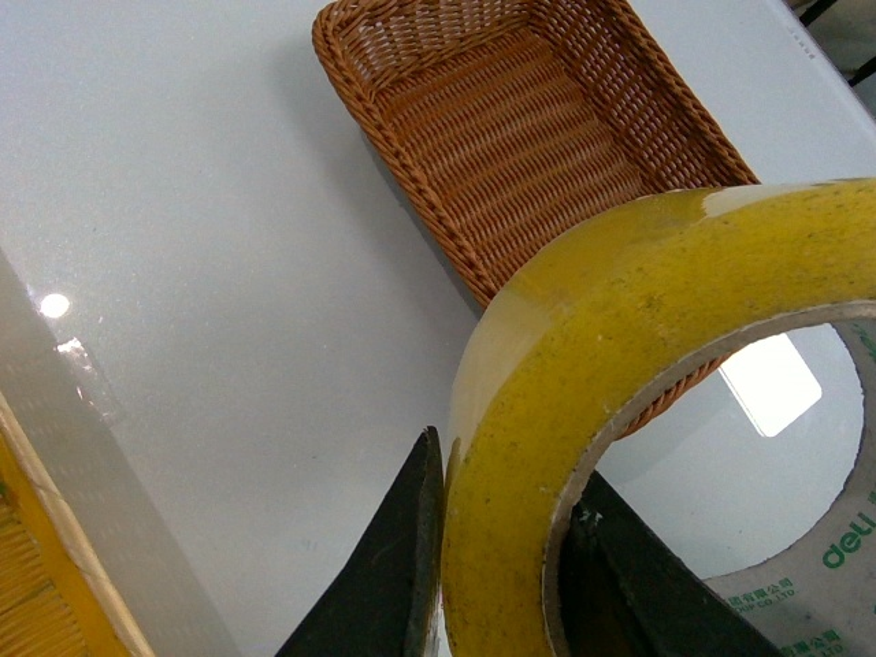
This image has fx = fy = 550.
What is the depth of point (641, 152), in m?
0.456
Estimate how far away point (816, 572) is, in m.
0.119
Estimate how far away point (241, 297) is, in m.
0.373
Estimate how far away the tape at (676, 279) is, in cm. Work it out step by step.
Real size ≈ 7.0 cm
Edge pixels: (442, 561), (829, 183)
Size in the image = √((829 - 442)² + (561 - 183)²) = 541 px
Depth = focal length · real size / size in the image = 550 · 7.0 / 541 = 7.1 cm
